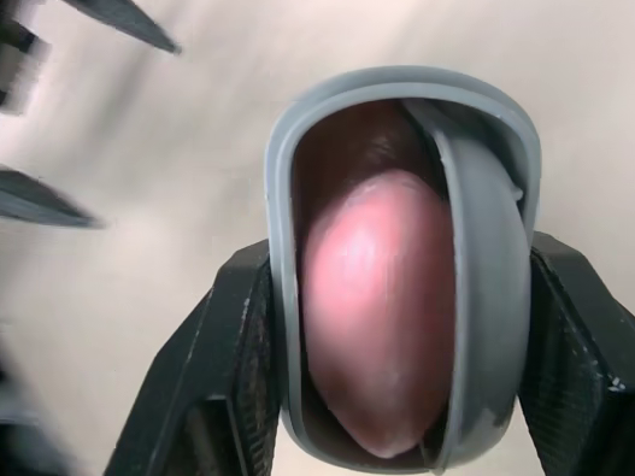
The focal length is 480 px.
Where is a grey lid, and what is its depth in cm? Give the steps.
Location: (484, 136)
Edge pixels: (271, 269), (528, 269)
Span in the image = 528 - 271 = 257 px
Physical span ~ 3.6 cm
Depth = focal length * physical span / span in the image = 480 * 3.6 / 257 = 6.7 cm
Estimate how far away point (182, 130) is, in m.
0.269
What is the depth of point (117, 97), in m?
0.298
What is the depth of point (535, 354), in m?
0.071
